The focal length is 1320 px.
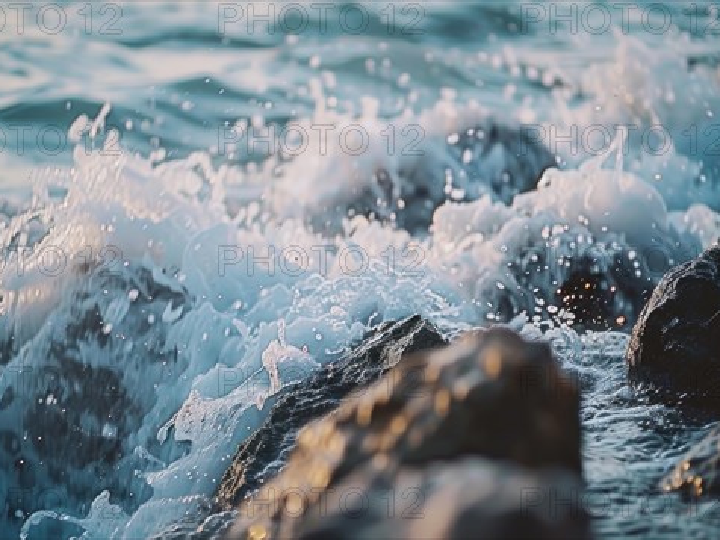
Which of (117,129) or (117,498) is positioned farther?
(117,129)

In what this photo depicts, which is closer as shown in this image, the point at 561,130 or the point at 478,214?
the point at 478,214

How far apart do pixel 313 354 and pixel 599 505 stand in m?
1.90

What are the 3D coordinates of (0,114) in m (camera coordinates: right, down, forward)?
(-2.74, -1.19, 10.05)

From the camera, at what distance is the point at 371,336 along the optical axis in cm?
460

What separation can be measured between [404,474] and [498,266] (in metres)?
4.43

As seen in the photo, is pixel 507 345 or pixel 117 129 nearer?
pixel 507 345

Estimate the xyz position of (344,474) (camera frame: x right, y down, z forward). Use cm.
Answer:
(-3, 36, 230)

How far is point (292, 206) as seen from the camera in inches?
339

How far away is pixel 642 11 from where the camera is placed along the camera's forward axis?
12784 mm

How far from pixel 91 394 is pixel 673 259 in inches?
127

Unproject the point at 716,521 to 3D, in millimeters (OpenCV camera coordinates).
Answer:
(753, 531, 2782)

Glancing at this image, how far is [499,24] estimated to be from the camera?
1256 centimetres

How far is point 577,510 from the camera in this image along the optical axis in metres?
2.14

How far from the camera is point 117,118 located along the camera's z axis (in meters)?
9.92

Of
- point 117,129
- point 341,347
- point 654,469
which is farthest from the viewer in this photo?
point 117,129

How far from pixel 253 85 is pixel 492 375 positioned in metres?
9.03

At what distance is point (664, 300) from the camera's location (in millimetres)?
3988

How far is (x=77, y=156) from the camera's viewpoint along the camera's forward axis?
7496 mm

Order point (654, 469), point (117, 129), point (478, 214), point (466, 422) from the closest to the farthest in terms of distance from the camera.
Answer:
point (466, 422) → point (654, 469) → point (478, 214) → point (117, 129)

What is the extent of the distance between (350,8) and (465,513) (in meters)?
11.1

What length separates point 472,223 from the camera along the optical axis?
7.28 m

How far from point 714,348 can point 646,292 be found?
96.6 inches
